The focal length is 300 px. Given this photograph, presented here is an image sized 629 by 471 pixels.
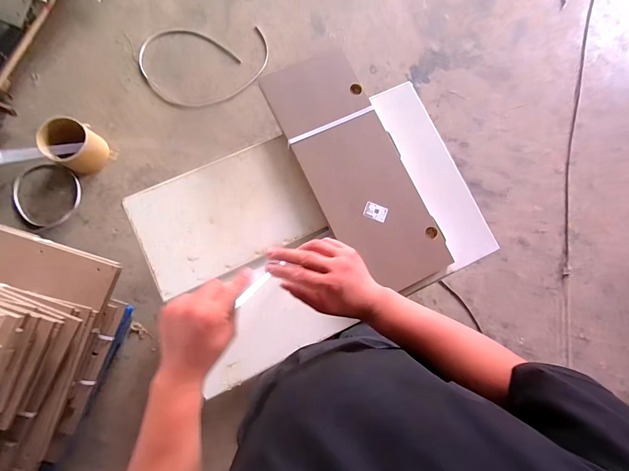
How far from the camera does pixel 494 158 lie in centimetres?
175.1

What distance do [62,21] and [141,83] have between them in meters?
0.433

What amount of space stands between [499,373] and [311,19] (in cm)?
205.1

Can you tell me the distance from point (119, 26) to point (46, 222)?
1113 mm

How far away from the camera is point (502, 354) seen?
38.2 centimetres

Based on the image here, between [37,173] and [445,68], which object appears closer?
[37,173]

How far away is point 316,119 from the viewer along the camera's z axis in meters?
0.849

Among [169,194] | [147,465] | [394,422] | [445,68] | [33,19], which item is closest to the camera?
[394,422]

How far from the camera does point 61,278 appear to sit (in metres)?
1.182

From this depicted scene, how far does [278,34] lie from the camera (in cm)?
175.9

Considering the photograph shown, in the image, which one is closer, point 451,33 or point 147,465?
point 147,465

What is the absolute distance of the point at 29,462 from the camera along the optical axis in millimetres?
1035

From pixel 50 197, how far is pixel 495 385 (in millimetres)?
1960

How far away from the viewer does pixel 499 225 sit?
1.739 metres

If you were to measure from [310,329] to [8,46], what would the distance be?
1.936 meters

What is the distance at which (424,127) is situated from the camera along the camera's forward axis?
35.58 inches

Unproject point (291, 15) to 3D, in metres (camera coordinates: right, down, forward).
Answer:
(-0.139, -1.309, 1.787)

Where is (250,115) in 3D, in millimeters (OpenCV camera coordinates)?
(-358, -672, 1681)

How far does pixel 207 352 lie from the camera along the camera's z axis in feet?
1.254

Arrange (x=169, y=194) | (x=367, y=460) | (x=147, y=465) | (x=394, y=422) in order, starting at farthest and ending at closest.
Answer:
1. (x=169, y=194)
2. (x=147, y=465)
3. (x=394, y=422)
4. (x=367, y=460)

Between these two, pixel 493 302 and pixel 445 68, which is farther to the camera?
pixel 445 68

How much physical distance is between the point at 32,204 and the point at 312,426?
1.860 meters

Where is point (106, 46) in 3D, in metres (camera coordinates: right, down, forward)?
(-1.101, -1.004, 1.594)
